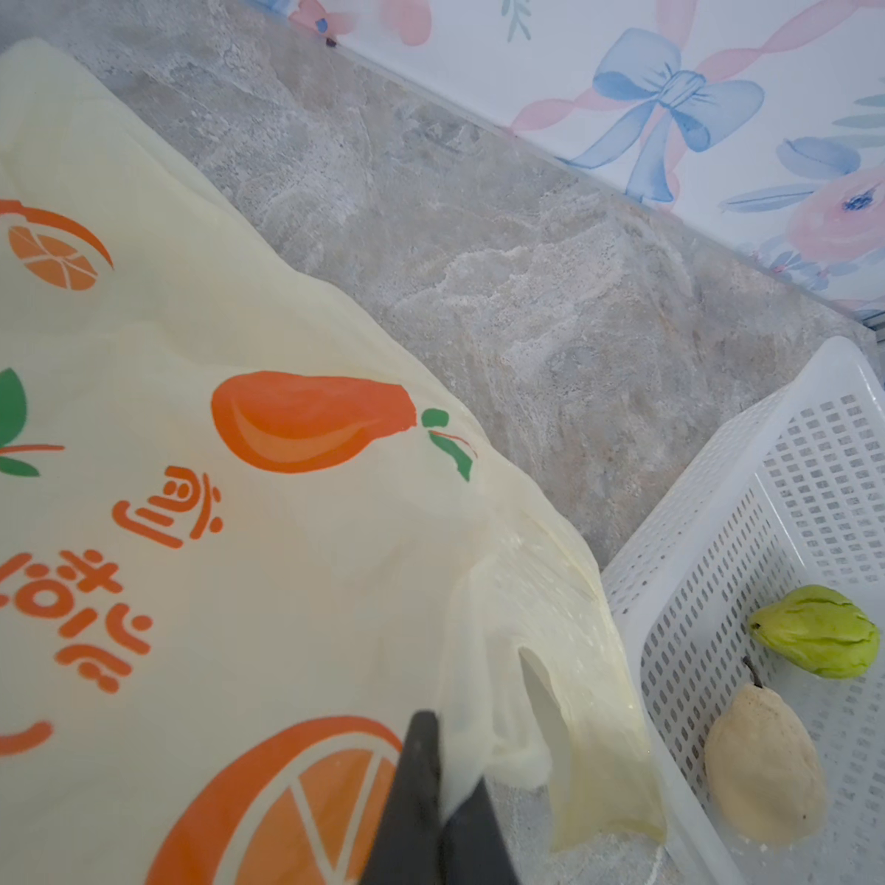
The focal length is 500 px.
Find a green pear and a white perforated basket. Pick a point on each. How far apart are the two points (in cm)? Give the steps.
Green pear: pixel (815, 628), depth ≈ 39.3 cm
White perforated basket: pixel (800, 502), depth ≈ 45.6 cm
Offset in the image plane ≈ 9.4 cm
Depth offset = 45.6 - 39.3 = 6.3 cm
Straight-line distance = √(offset in the image plane² + depth offset²) = √(9.4² + 6.3²) = 11.3 cm
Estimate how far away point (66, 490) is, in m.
0.205
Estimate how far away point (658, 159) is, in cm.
43.7
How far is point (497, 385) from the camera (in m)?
0.339
